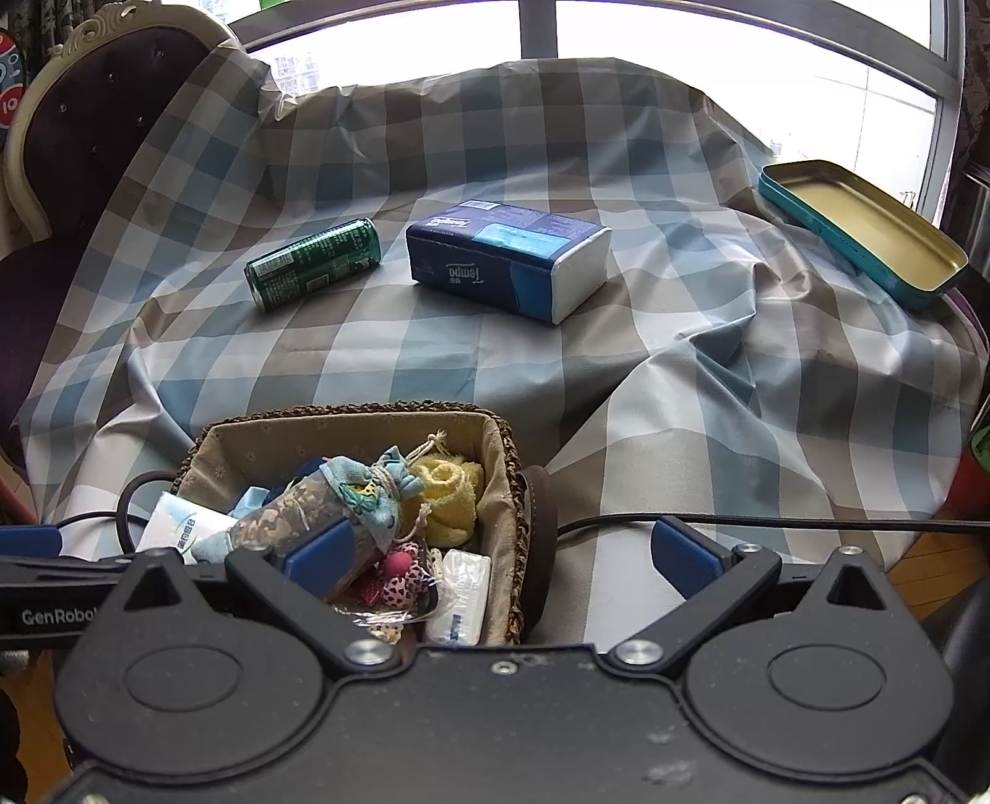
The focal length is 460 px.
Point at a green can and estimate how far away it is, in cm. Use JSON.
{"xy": [297, 269], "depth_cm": 40.5}
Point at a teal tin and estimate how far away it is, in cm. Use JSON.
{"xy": [882, 235], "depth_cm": 44.2}
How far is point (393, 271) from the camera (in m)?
0.45
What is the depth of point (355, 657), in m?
0.05
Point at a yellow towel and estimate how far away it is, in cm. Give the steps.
Position in the image: (451, 481)
Endpoints: (415, 495), (475, 506)
Span in the image = √((475 - 415)² + (506 - 495)²) = 61 px
Real span ≈ 3.4 cm
Depth = focal length × real span / span in the image = 460 × 3.4 / 61 = 25.6 cm
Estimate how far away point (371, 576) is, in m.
0.21
